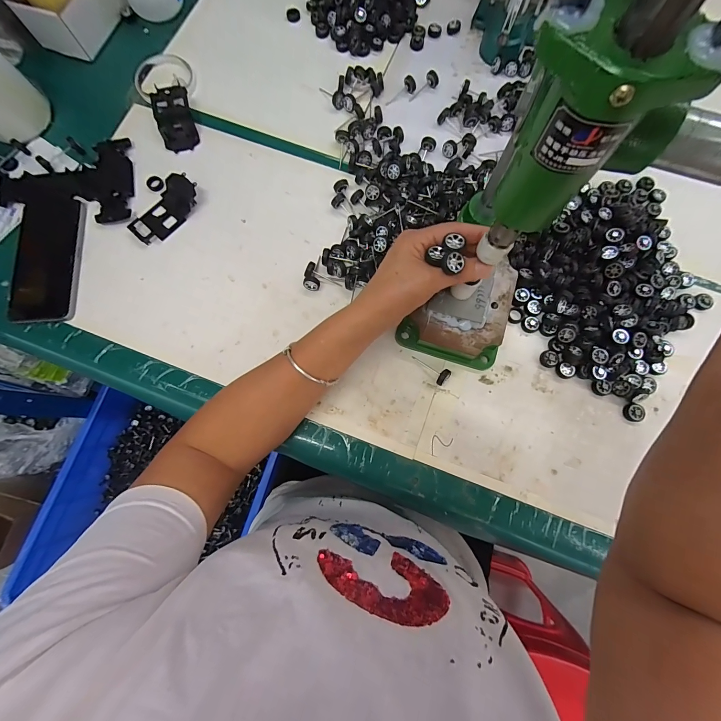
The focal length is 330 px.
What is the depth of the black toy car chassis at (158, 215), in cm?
41.4
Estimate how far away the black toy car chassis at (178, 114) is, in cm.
44.3
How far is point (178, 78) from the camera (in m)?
0.458
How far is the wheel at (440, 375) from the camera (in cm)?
37.8
